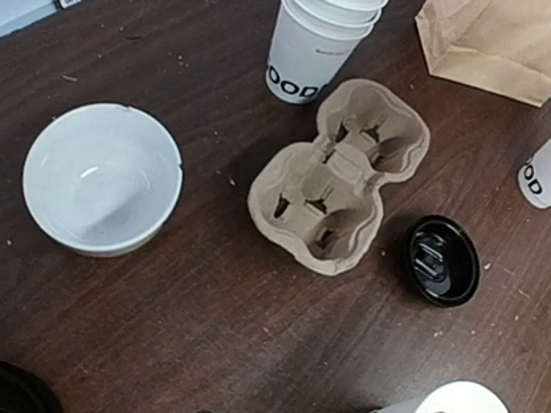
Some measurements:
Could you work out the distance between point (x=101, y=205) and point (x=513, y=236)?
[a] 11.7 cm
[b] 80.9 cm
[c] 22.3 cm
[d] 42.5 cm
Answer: d
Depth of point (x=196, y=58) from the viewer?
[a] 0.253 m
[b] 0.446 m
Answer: b
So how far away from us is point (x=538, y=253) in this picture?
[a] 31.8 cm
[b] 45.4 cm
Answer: b
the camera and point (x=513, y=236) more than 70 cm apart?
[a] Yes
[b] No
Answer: b
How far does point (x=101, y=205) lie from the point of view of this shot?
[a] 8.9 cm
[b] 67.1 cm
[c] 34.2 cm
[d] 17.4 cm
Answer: c
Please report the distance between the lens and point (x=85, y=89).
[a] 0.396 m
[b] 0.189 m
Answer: a
